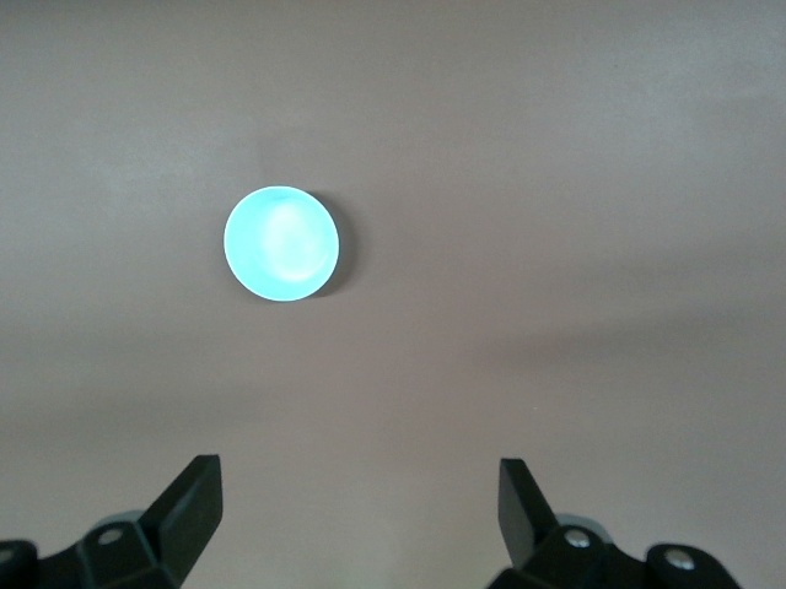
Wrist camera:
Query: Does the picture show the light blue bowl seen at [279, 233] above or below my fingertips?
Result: above
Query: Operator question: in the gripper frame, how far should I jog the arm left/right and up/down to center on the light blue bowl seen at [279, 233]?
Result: 0.115 m to the left, 0.086 m up
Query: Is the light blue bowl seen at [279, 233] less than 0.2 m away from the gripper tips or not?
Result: nope
